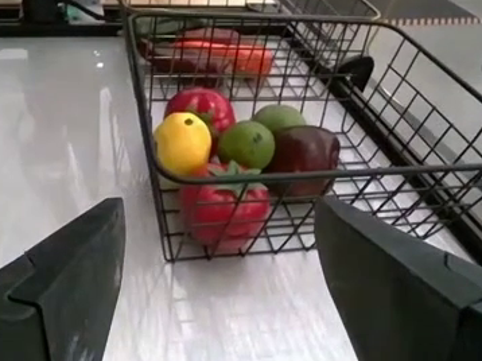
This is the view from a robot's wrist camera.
What about the yellow lemon, within 50 cm of the jaw tips? Yes or no? yes
